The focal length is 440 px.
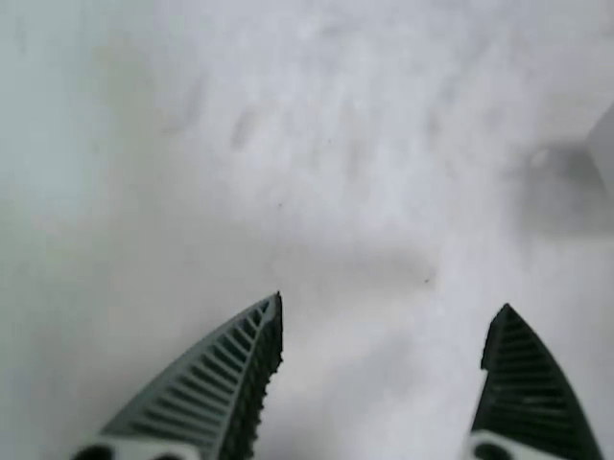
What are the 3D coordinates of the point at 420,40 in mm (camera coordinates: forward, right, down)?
(136, 38, -57)

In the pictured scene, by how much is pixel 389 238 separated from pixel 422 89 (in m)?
0.05

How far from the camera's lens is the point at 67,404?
0.15m

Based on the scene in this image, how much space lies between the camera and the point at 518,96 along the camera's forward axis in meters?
0.13

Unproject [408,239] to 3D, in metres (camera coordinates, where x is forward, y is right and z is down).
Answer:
(0.137, 0.035, 0.004)

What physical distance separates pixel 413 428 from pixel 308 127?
0.329 feet

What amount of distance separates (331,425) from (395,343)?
0.03m

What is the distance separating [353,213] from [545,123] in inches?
2.47

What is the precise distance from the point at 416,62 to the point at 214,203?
7.8 cm

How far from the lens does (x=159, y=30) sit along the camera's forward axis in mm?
148

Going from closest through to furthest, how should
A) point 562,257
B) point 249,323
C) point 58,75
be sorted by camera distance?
point 249,323
point 562,257
point 58,75

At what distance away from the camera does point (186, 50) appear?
0.15 metres

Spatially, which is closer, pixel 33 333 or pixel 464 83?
pixel 464 83

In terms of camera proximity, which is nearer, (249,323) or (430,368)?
(249,323)

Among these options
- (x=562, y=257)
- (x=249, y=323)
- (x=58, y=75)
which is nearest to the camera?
(x=249, y=323)

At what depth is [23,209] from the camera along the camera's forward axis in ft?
0.51

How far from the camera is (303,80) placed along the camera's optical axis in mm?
141

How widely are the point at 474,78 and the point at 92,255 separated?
0.14m

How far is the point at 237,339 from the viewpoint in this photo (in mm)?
103

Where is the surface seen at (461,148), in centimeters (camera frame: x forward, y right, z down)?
(13.4, 5.1, -2.4)

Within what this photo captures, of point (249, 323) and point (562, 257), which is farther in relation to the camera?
point (562, 257)

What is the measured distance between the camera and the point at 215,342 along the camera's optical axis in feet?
0.33

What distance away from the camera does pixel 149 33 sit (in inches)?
5.86
